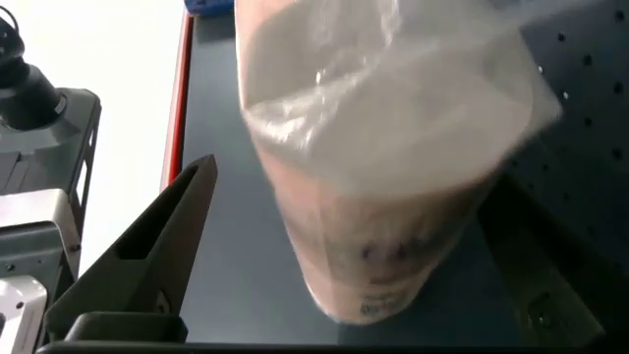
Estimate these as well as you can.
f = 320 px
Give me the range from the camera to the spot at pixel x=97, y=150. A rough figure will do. Roughly 22 in.
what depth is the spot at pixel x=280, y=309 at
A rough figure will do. The depth is 9 in.
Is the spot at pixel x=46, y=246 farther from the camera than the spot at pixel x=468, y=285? yep
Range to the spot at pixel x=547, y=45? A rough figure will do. 9 in from the camera.
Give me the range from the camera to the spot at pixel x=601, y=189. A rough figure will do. Roughly 8 in from the viewpoint.
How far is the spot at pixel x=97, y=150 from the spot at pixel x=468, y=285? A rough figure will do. It's about 24 in.
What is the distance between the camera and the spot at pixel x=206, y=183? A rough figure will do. Its depth is about 5 in.
